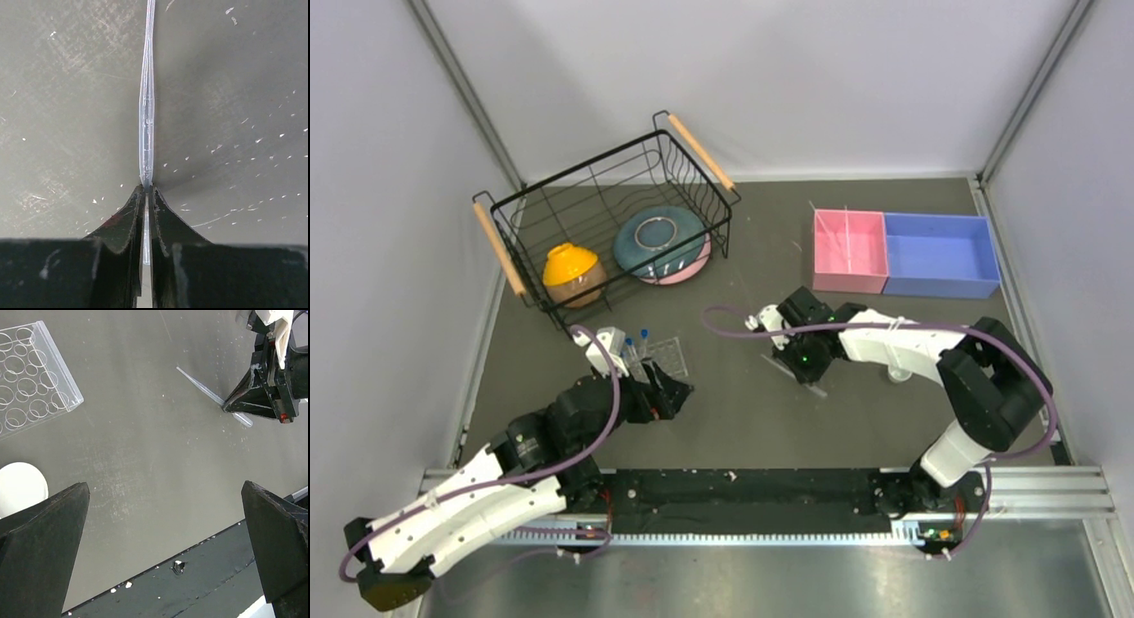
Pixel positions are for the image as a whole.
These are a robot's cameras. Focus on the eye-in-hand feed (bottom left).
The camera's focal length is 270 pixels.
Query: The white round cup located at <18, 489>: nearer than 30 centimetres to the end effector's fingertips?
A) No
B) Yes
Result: B)
